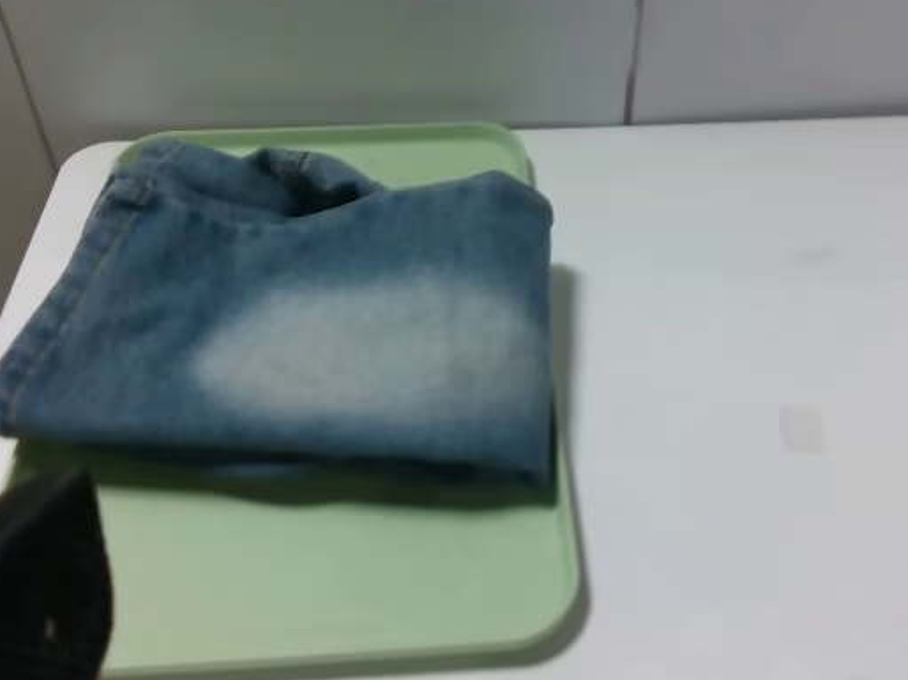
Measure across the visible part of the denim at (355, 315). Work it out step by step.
Physical size ≈ 24.1 cm
Edge pixels: (53, 290), (548, 331)
Size in pixels = √((548 - 53)² + (331 - 290)²) = 497 px
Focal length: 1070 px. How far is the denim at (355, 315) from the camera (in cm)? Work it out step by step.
Depth = focal length · physical size / size in pixels = 1070 · 24.1 / 497 = 51.9 cm
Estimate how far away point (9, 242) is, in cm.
78.0
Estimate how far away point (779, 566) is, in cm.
47.2
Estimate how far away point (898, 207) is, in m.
0.65
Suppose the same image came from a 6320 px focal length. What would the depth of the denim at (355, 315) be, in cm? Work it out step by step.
Depth = focal length · physical size / size in pixels = 6320 · 24.1 / 497 = 306.5 cm
